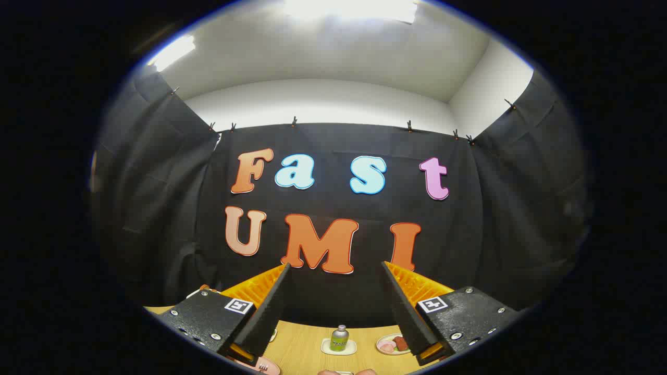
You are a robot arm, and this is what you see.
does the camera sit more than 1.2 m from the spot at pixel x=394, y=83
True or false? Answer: true
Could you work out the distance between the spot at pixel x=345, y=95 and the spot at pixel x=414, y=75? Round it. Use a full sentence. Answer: The real-world distance between the spot at pixel x=345, y=95 and the spot at pixel x=414, y=75 is approximately 1.3 m.
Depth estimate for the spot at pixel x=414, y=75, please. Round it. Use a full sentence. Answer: The photo places the spot at pixel x=414, y=75 at a depth of 2.0 m.
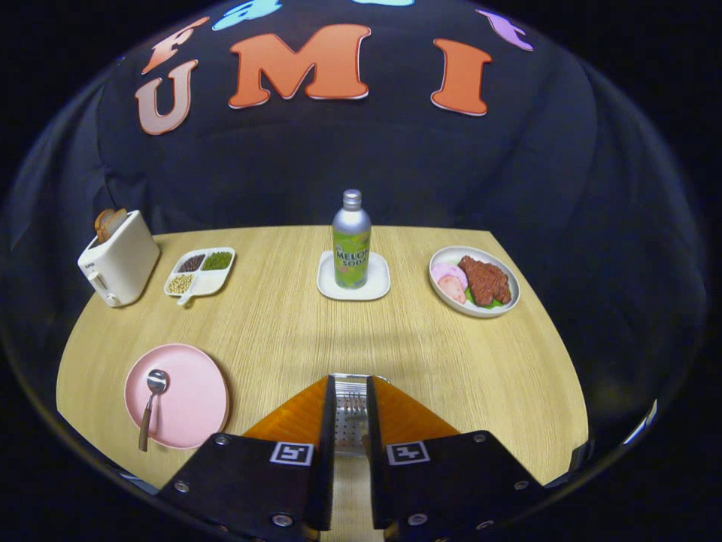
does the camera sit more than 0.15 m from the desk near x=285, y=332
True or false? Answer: true
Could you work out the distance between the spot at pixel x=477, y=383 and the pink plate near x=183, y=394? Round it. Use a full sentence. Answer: The real-world distance between the spot at pixel x=477, y=383 and the pink plate near x=183, y=394 is approximately 0.4 m.
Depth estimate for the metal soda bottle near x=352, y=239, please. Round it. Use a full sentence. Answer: The photo places the metal soda bottle near x=352, y=239 at a depth of 0.4 m.
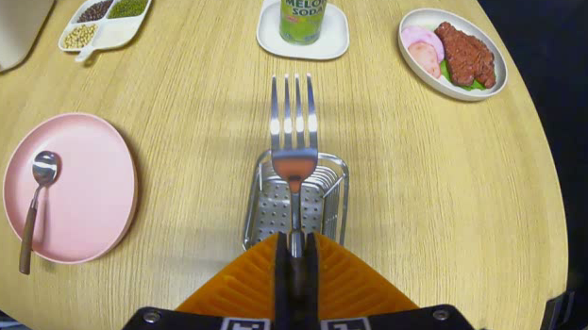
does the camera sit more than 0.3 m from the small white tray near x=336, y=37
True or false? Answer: true
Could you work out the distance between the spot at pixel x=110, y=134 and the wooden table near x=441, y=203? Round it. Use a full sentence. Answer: The real-world distance between the spot at pixel x=110, y=134 and the wooden table near x=441, y=203 is approximately 0.4 m.
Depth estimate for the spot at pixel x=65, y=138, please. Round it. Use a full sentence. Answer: The photo places the spot at pixel x=65, y=138 at a depth of 0.3 m.
